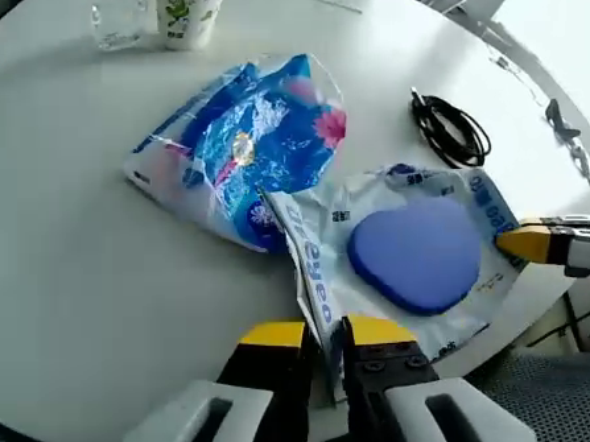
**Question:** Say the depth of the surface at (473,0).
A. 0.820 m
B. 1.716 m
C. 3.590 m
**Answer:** B. 1.716 m

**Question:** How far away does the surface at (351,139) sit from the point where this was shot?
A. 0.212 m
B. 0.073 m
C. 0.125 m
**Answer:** A. 0.212 m

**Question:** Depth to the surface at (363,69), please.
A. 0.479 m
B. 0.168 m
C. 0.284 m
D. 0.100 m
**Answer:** C. 0.284 m

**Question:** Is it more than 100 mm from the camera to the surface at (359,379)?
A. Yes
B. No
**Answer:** B. No

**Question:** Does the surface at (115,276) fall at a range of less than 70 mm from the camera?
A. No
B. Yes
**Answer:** A. No

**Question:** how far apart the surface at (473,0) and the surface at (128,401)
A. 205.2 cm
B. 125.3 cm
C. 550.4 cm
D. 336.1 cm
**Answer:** D. 336.1 cm

